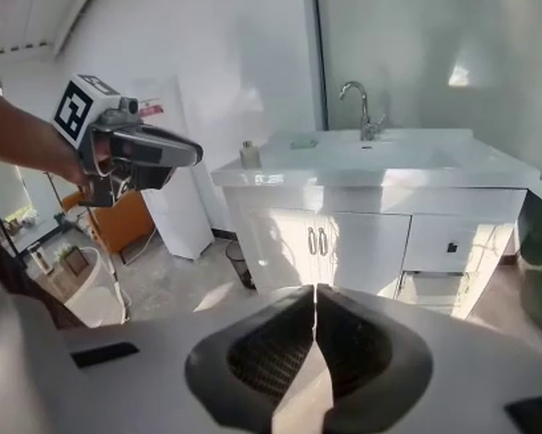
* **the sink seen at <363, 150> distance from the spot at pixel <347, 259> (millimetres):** 446
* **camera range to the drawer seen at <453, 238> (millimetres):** 435
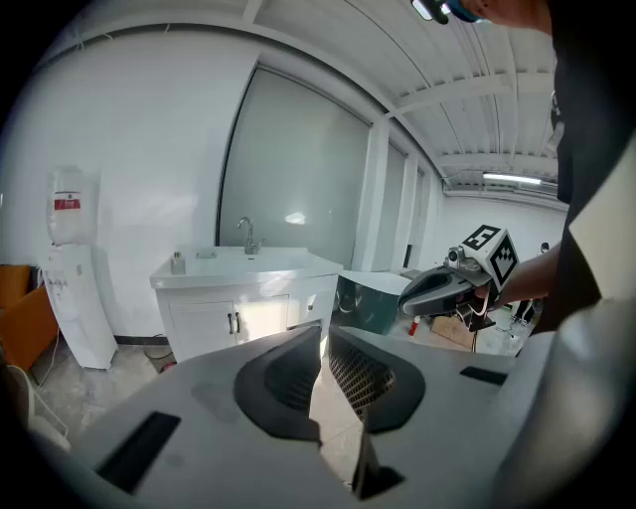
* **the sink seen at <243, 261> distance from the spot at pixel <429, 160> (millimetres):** 3715
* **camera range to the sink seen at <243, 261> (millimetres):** 908
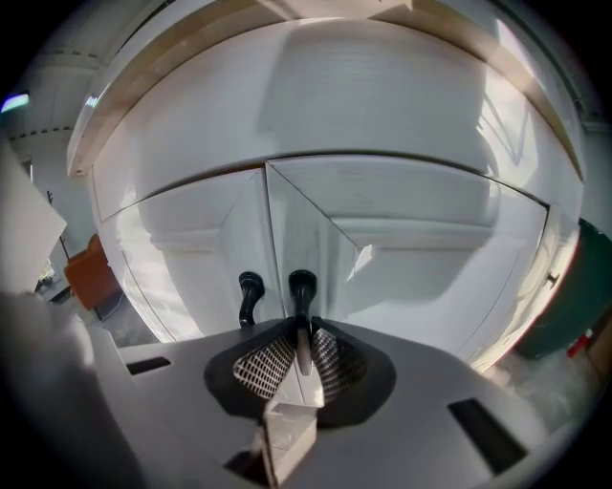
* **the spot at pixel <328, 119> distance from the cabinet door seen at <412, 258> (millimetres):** 90
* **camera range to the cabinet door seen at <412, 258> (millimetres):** 79
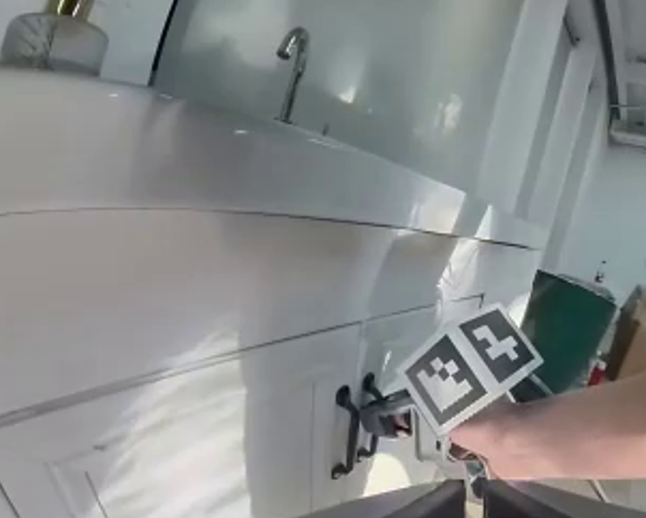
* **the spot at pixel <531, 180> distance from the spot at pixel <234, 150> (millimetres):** 2612
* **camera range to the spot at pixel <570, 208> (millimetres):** 2632
